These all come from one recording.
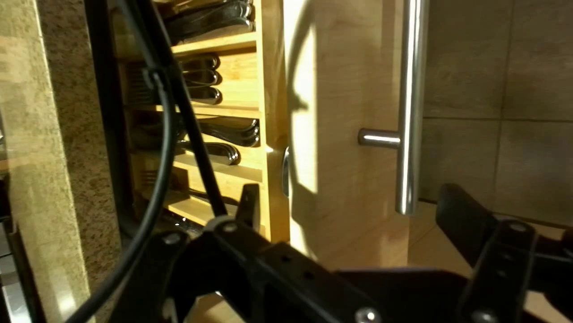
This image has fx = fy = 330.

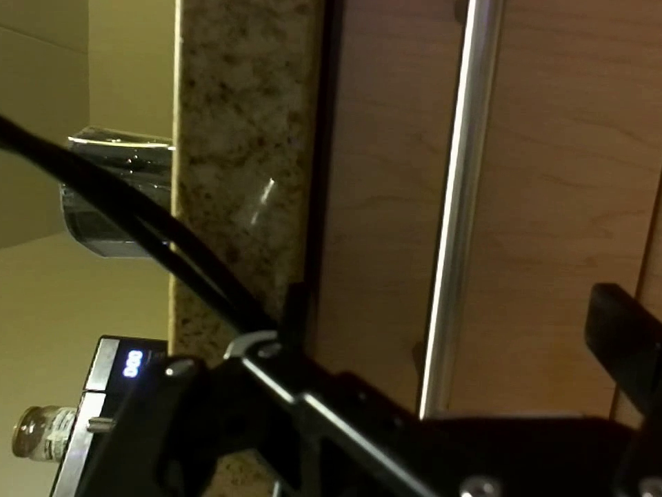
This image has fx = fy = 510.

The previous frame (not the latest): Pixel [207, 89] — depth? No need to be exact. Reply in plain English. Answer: Pixel [207, 89] sits about 34 centimetres away.
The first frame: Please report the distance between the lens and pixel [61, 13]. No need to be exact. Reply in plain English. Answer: 30 centimetres, roughly.
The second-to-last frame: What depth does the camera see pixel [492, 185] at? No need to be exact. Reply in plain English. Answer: The depth is 82 centimetres.
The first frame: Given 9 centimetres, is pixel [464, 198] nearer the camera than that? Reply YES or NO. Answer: NO
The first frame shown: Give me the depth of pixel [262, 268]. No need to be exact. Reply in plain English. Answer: The camera is 9 centimetres from pixel [262, 268].
